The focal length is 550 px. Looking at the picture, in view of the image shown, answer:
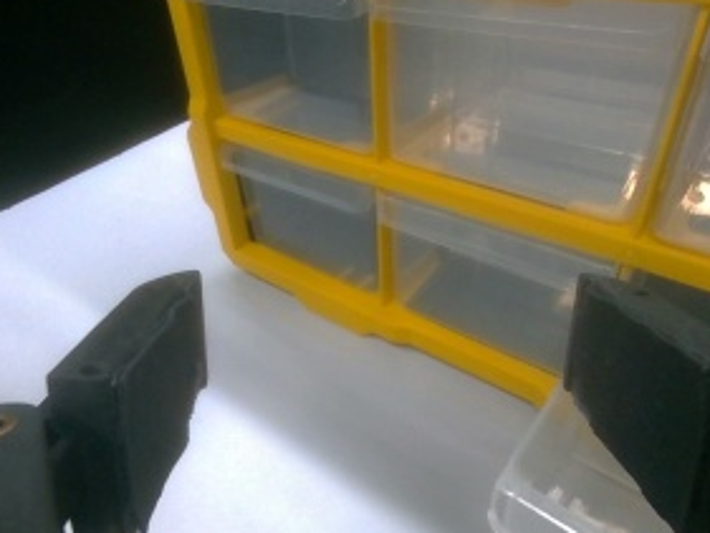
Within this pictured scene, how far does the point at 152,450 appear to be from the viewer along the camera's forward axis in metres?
0.072

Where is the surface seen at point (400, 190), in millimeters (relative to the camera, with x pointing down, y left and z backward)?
(-37, -22, -273)

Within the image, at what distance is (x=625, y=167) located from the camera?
0.208 m

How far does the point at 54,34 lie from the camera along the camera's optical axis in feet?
1.627

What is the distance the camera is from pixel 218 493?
267 millimetres

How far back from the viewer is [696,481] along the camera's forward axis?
0.071 metres

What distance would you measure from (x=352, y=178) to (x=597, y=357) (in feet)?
0.680

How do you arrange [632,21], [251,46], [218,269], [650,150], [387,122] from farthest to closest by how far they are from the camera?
[218,269], [251,46], [387,122], [650,150], [632,21]

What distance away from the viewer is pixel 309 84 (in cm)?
28.2

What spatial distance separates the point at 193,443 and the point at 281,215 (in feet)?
0.488

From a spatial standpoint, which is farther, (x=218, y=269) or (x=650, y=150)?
(x=218, y=269)

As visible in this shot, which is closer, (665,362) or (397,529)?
(665,362)

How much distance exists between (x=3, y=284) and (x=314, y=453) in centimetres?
28.9

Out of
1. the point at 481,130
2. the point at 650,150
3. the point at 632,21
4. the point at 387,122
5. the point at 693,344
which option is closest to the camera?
the point at 693,344

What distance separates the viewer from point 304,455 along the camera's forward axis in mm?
282

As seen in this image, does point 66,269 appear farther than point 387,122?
Yes

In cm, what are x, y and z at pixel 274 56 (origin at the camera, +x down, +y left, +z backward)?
(-11.0, 4.3, -28.7)

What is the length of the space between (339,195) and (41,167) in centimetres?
38.5

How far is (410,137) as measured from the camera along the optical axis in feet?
0.859

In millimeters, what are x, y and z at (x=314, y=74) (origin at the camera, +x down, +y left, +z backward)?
(-97, 21, -277)

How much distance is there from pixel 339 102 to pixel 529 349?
6.26 inches

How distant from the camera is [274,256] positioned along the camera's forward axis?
0.377 m

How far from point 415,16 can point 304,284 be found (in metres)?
0.184
